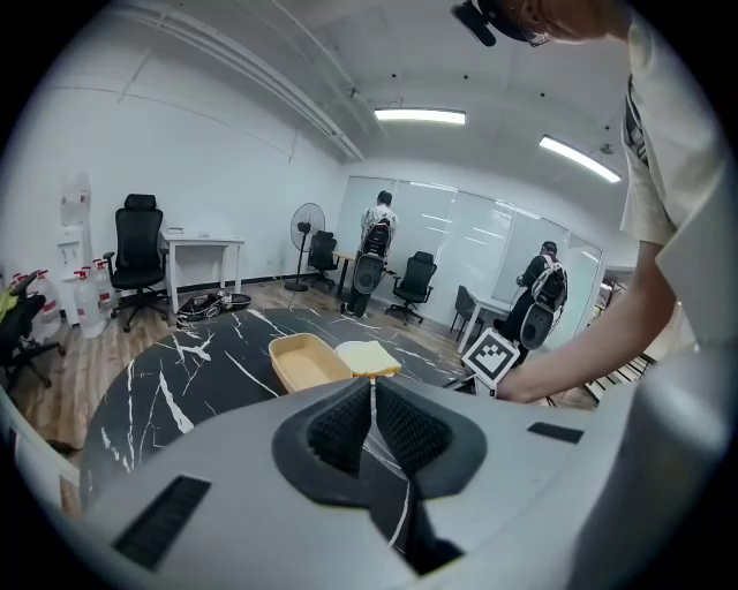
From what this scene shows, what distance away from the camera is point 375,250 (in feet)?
6.63

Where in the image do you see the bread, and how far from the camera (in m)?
(366, 356), 0.397 m

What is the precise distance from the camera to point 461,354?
202.8 cm

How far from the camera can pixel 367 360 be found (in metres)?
0.39

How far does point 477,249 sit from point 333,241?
8.949ft

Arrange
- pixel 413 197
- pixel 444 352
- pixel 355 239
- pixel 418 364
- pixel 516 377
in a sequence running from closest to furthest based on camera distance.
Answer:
pixel 516 377 < pixel 418 364 < pixel 444 352 < pixel 413 197 < pixel 355 239

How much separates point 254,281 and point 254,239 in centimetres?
68.2

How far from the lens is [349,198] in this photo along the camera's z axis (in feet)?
10.85

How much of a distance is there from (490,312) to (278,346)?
10.209 ft

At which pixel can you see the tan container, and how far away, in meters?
(306, 358), 0.368 meters

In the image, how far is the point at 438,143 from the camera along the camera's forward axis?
2458 millimetres

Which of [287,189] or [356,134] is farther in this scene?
[356,134]

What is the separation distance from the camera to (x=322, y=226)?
2907mm

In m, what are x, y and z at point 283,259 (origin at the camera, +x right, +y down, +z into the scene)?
(-1.568, -0.618, 2.902)

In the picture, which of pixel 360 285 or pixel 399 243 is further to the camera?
pixel 399 243

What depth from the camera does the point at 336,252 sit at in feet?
9.11

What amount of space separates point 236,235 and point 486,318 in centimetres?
401.5

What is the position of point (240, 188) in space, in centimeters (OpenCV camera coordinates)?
(-172.7, -141.1, 178.1)

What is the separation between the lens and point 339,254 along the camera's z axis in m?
2.70
